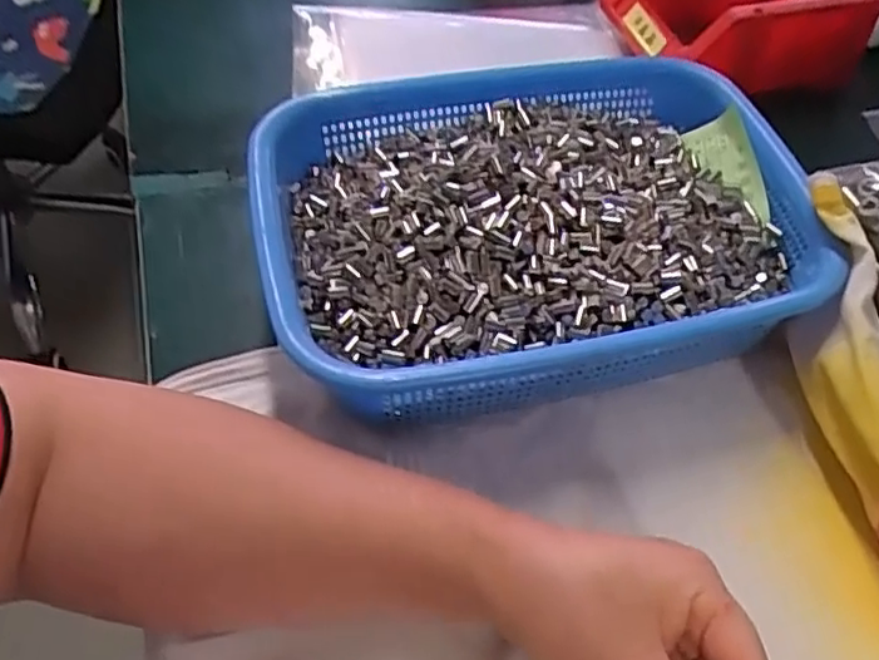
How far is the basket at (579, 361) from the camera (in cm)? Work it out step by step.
Edges: (262, 274), (809, 188)
True size ≈ 30.4 cm
Size in pixels = √((809 - 262)² + (274 - 188)²) = 554 px
Focal length ≈ 780 px
Depth = focal length · true size / size in pixels = 780 · 30.4 / 554 = 42.8 cm
